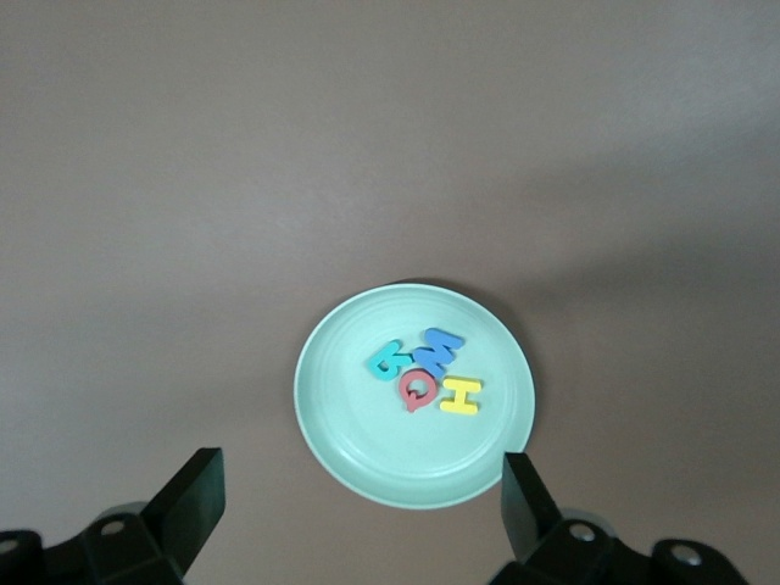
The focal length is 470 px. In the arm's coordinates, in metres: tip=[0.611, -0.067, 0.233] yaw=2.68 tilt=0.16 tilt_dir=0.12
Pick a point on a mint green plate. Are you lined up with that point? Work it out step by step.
Mint green plate: at (427, 457)
Where the gripper would land: (418, 322)
Gap right in the image ~ 0.005 m
Gap up in the image ~ -0.125 m
Image right, in the arm's axes = (cos(yaw), sin(yaw)) = (cos(2.68), sin(2.68)) = (-0.895, 0.445)
Image up, in the arm's axes = (-sin(yaw), cos(yaw)) = (-0.445, -0.895)
Move = gap right * image right + gap up * image up = 0.005 * (-0.895, 0.445) + (-0.125) * (-0.445, -0.895) = (0.051, 0.114) m
Target = tip + move = (0.611, -0.067) + (0.051, 0.114) = (0.662, 0.047) m
Distance to move = sqrt(0.051**2 + 0.114**2) = 0.125 m
Lined up (within 0.02 m)? 0.125 >= 0.02, so no
